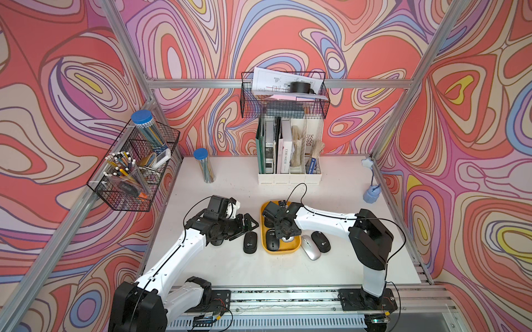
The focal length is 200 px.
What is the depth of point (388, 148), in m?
1.125
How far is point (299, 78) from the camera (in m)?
0.875
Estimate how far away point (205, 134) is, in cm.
114.9
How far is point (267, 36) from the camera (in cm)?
79.9
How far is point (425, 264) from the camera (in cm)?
88.2
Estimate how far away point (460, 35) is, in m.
0.708
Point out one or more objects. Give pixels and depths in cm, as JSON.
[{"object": "blue lid tube in basket", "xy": [143, 120], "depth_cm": 70.4}, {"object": "green folder", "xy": [260, 141], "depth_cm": 88.5}, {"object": "clear pen holder cup", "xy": [120, 166], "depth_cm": 61.0}, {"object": "black tape roll", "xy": [295, 87], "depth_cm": 84.2}, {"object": "white papers in basket", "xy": [264, 80], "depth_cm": 86.8}, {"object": "white file organizer", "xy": [289, 151], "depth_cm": 96.4}]
